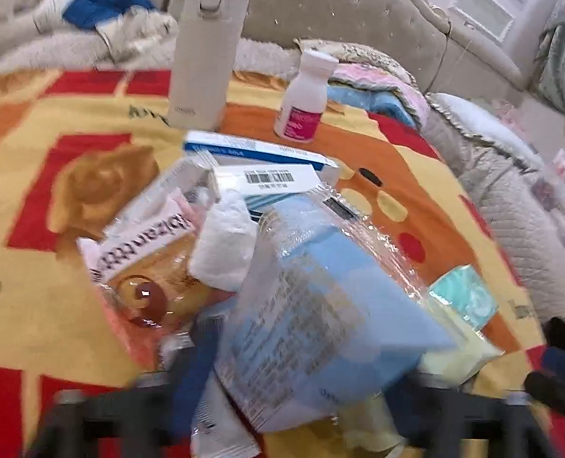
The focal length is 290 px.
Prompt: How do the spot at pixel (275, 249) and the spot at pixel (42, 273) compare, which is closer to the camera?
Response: spot at pixel (275, 249)

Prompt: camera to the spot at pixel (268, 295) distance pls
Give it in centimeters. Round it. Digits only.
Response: 9

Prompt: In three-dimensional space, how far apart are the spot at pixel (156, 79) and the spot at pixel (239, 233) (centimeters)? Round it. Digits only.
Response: 38

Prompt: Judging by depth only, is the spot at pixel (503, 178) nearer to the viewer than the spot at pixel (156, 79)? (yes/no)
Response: no

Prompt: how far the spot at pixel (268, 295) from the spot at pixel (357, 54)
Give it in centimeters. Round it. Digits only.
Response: 111

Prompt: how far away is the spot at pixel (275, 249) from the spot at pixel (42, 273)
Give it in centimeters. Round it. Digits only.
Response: 17

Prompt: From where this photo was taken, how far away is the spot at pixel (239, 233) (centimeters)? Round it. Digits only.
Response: 13

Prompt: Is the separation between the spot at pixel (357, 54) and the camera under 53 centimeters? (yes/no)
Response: no

